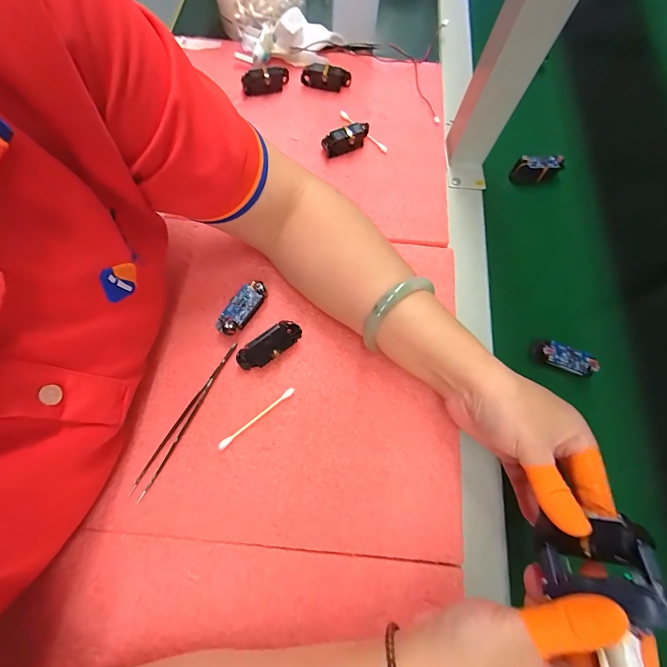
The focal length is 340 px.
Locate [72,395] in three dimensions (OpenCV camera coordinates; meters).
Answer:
(-0.156, 0.037, 0.206)

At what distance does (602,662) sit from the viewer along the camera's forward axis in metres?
0.168

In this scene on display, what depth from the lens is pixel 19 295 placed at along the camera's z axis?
0.172m

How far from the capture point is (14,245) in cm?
16.4

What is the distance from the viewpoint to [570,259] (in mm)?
454

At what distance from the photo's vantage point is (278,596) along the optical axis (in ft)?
0.789

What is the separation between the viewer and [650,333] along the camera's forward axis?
0.756m

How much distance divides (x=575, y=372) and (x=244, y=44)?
0.516 meters

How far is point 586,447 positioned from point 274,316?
0.250 metres

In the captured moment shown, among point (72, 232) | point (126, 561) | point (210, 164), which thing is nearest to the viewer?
point (72, 232)

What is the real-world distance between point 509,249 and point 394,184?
0.709 ft

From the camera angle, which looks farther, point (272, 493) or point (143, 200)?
point (272, 493)

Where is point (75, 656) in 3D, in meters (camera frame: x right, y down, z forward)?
(-0.169, 0.211, 0.225)

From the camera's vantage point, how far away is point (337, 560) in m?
0.250

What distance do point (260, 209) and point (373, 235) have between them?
0.090 metres

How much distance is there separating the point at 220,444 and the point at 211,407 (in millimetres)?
31

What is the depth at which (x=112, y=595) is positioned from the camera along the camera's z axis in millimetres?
236

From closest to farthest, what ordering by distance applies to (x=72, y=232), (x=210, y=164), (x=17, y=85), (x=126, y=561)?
(x=17, y=85)
(x=72, y=232)
(x=210, y=164)
(x=126, y=561)

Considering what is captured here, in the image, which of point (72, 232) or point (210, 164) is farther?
point (210, 164)

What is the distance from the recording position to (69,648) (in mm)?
226

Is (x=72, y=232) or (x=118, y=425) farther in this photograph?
(x=118, y=425)

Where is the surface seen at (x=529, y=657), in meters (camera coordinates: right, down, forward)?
(0.094, 0.156, 0.166)

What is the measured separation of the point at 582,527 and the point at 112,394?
0.297 metres
